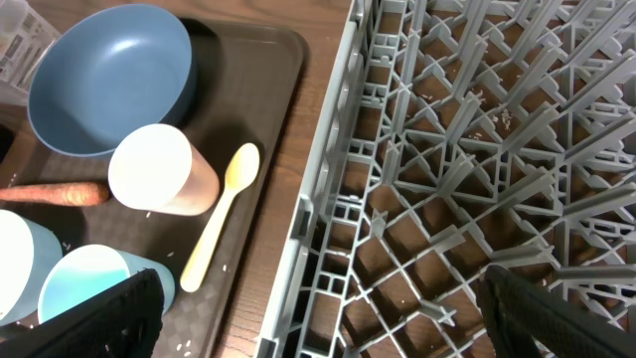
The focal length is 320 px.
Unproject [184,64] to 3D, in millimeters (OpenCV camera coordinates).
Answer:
(-158, -138, 389)

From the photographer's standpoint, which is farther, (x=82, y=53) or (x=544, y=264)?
(x=82, y=53)

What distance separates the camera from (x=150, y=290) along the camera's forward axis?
89mm

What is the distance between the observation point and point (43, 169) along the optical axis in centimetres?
39.0

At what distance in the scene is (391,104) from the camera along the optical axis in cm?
33.9

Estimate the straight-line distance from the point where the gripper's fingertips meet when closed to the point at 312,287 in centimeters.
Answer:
20.4

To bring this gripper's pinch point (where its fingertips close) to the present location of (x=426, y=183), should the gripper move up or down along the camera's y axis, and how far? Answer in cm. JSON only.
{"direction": "up", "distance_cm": 2.9}

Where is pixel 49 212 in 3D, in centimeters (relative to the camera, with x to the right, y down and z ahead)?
(-30.7, 4.0, 36.9)

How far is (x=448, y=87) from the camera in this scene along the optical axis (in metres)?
0.333

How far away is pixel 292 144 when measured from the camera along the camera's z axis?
1.155 ft

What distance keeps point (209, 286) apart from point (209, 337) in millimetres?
45

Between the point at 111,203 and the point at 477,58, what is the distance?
400 mm

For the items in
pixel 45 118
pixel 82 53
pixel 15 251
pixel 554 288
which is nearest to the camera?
pixel 554 288

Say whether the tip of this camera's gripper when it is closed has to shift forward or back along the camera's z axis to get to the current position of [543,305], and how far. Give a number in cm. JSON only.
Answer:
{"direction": "back", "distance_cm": 2.5}

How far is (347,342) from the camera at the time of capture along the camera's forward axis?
27.9 cm

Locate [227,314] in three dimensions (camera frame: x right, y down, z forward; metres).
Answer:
(-0.084, 0.131, 0.306)

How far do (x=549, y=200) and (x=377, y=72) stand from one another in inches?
8.17

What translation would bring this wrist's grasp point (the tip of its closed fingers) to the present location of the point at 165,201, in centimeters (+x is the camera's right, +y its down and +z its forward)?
(-12.1, -1.6, 16.6)

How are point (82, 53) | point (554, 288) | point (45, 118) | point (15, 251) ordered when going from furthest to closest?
point (82, 53), point (45, 118), point (15, 251), point (554, 288)

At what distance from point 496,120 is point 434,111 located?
2.33 inches

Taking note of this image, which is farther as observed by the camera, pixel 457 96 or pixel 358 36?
pixel 457 96

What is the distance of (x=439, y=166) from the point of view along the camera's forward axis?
1.016 feet

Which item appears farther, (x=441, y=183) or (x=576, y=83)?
(x=576, y=83)

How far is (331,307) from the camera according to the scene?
0.289m

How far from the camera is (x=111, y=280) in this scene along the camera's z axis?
11.14 inches

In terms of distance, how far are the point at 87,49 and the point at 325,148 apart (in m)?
0.365

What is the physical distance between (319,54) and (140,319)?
0.358 m
